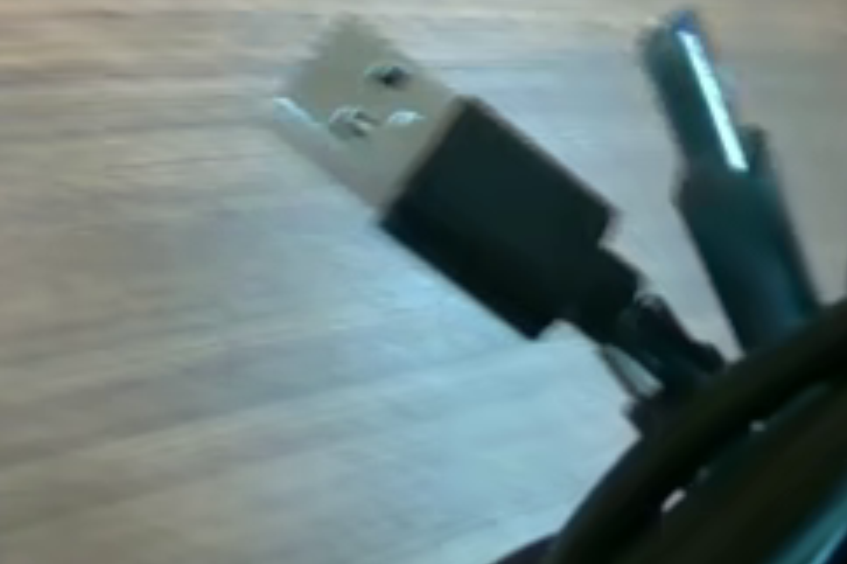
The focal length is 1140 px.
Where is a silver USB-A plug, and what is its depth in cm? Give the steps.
Position in the image: (365, 113)
Edge pixels: (320, 167), (402, 58)
Size in the image = sqrt((402 - 320)^2 + (167 - 58)^2) = 136 px
Physical size ≈ 1.3 cm
Distance = focal length * physical size / size in the image = 1140 * 1.3 / 136 = 10.9 cm
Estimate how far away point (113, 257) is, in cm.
23.9
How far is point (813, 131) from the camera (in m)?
0.389
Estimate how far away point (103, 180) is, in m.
0.237
